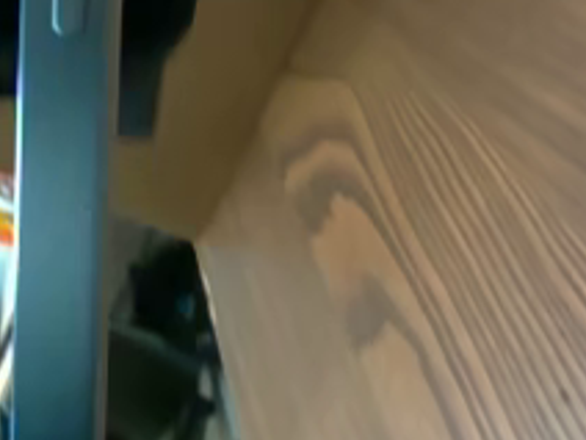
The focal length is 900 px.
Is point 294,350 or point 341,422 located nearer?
point 341,422

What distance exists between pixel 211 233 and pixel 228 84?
14.6 centimetres

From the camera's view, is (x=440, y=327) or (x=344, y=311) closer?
(x=440, y=327)

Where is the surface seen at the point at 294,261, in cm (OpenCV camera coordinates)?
(-0.2, 3.0, 69.3)

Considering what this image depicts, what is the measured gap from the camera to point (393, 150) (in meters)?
0.61

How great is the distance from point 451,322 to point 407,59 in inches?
7.84

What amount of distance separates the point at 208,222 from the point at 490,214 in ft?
1.41

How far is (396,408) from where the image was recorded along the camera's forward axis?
527 mm

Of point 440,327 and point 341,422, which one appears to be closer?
point 440,327

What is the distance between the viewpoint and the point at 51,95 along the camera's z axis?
6.6cm

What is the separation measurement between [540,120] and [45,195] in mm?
442

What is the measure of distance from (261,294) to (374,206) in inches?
6.10

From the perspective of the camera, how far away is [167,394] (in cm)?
283.0

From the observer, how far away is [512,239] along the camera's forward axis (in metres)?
0.48

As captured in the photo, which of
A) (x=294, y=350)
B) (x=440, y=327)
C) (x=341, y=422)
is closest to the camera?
(x=440, y=327)

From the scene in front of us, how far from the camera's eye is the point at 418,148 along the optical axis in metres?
0.58

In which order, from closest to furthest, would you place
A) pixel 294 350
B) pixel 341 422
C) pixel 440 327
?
pixel 440 327
pixel 341 422
pixel 294 350

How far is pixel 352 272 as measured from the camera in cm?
61.3

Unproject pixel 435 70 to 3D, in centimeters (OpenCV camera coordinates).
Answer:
(8.5, -9.4, 59.2)

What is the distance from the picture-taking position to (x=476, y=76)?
550 millimetres

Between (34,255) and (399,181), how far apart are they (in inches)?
20.84

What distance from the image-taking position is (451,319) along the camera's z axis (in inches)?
19.86

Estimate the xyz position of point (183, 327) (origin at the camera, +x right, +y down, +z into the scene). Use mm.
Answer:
(-318, 311, 2635)
